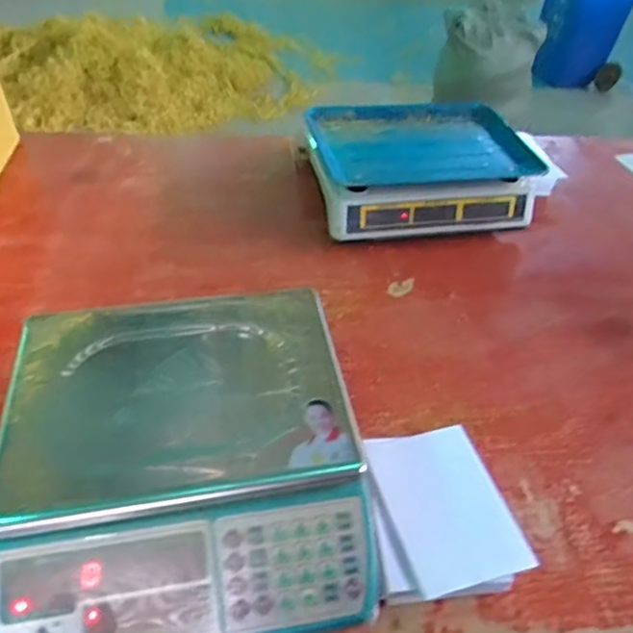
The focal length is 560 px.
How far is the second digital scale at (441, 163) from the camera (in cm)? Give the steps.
Edges: (316, 178), (545, 162)
Real size ≈ 37.4 cm
Apparent size = √((545 − 316)² + (178 − 162)²) = 230 px
Depth = focal length × real size ÷ apparent size = 560 × 37.4 ÷ 230 = 91.1 cm
